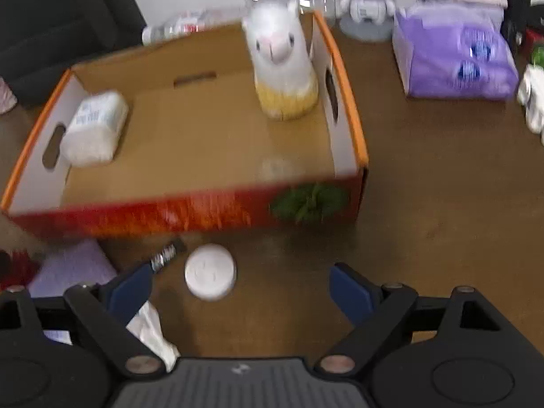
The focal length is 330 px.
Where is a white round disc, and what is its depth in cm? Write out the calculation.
Location: (210, 271)
Endpoints: (210, 243), (210, 301)
Size in the image = 301 − 243 = 58 px
Actual size ≈ 4.5 cm
Distance = focal length × actual size / size in the image = 330 × 4.5 / 58 = 25.6 cm
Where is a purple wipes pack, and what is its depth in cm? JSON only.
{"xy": [455, 55], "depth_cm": 26.5}
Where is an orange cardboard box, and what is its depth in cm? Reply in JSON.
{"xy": [170, 211], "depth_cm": 23.6}
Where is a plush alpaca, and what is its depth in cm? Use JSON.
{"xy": [281, 59], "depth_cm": 24.1}
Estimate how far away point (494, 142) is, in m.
0.257
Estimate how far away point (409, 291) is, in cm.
8.4
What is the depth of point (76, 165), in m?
0.359
